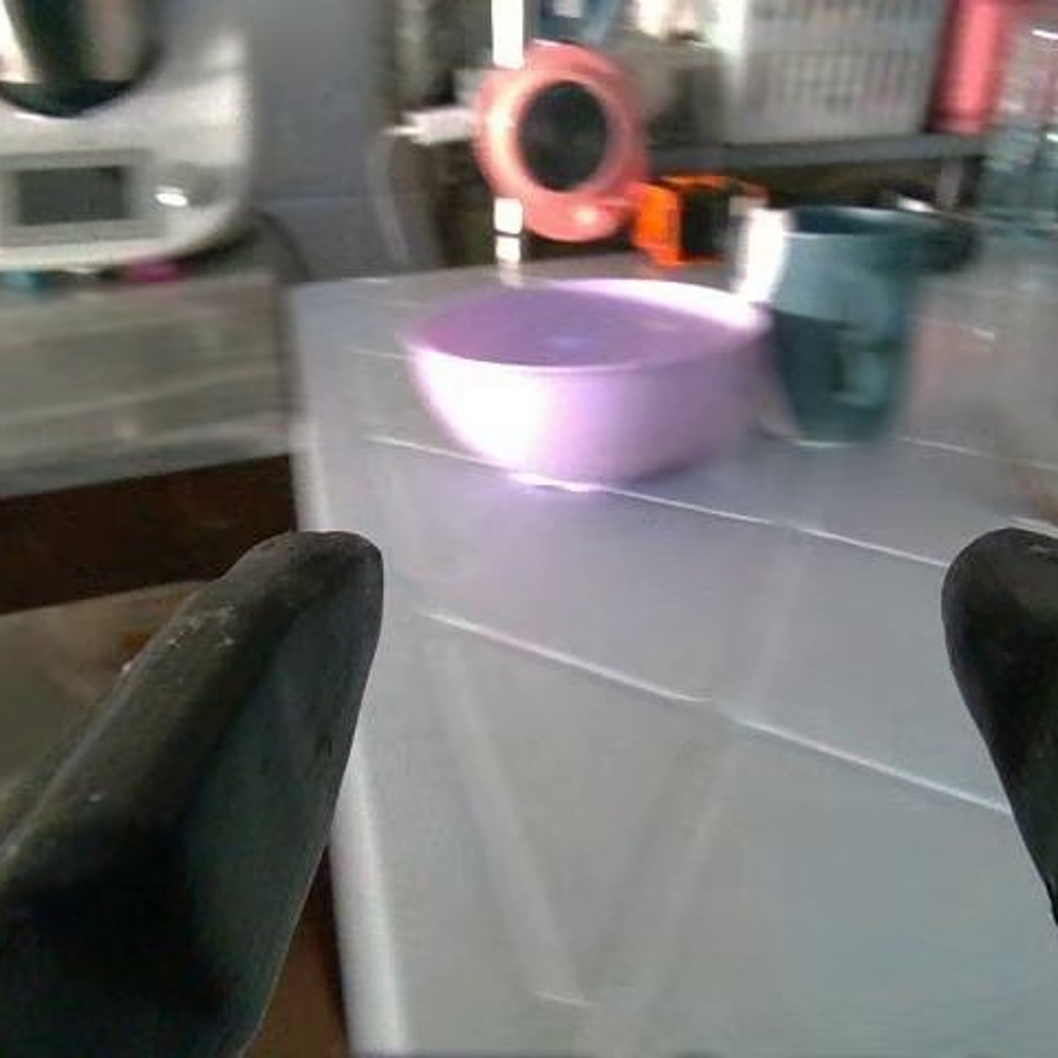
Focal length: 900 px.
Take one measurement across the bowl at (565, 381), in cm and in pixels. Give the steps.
Physical size ≈ 13.9 cm
Edge pixels: (413, 381), (759, 381)
Size in pixels = 759 - 413 = 346 px
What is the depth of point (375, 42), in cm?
94.9
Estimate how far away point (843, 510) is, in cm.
35.3
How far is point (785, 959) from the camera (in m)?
0.183
